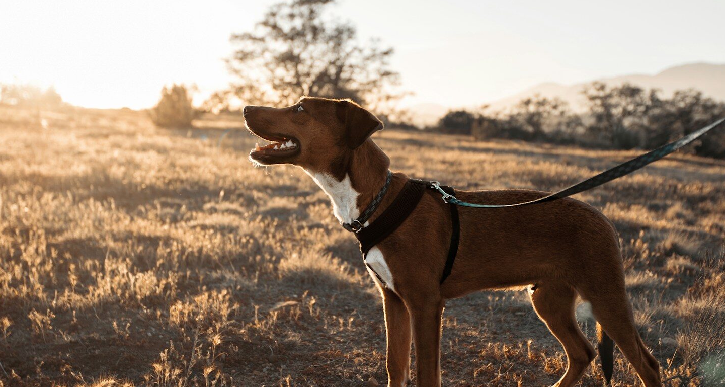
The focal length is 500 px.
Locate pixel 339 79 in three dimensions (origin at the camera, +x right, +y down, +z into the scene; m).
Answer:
(-1.86, -9.48, 42.57)

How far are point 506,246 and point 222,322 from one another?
2922mm

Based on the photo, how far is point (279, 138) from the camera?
11.4 feet

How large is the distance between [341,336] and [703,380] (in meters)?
3.10

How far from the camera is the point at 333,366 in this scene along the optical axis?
13.9 ft

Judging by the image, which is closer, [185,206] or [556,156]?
[185,206]

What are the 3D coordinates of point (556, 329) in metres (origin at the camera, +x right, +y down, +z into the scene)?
(1.46, 1.02, 3.64)

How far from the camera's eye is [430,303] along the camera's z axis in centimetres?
311

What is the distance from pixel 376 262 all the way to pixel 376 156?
2.36 ft

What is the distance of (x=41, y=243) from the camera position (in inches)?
270

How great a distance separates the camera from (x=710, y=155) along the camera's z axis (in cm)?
3258

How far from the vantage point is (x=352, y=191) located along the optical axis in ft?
10.9

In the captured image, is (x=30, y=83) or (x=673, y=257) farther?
(x=30, y=83)

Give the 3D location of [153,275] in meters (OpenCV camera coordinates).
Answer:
(-2.38, 0.94, 5.82)

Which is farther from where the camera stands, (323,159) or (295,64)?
(295,64)

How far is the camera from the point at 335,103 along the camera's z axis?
11.1 feet

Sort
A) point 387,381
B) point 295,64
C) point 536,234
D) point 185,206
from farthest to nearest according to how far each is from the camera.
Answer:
point 295,64 > point 185,206 > point 387,381 > point 536,234

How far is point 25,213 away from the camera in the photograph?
8.46 m

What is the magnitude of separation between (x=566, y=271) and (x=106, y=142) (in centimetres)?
2072

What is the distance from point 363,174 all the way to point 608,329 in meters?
1.85

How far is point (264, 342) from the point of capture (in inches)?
179

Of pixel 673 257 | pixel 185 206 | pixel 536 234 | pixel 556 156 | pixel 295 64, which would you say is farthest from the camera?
pixel 295 64

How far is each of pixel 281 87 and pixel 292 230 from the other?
34669mm
